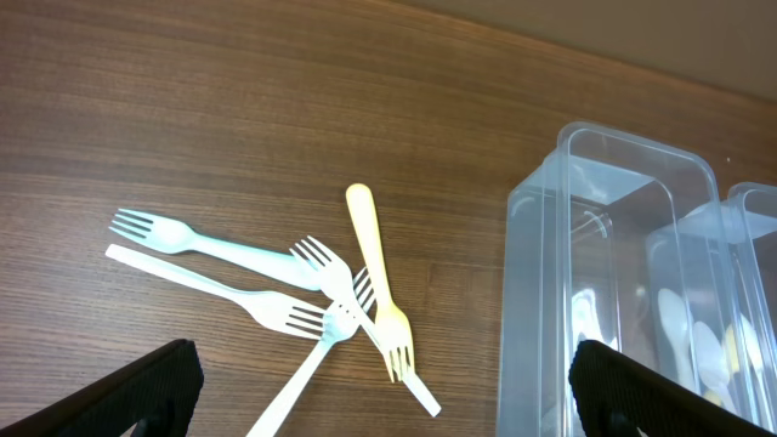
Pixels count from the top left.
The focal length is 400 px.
Out of the container at pixel column 608, row 247 and the white fork at pixel column 282, row 313, the TCP is closer to the white fork.
To line up with the white spoon at pixel column 675, row 323, the gripper must shift right.
The approach-axis offset between the TCP and the white spoon at pixel column 675, row 323 is 19.8 centimeters.
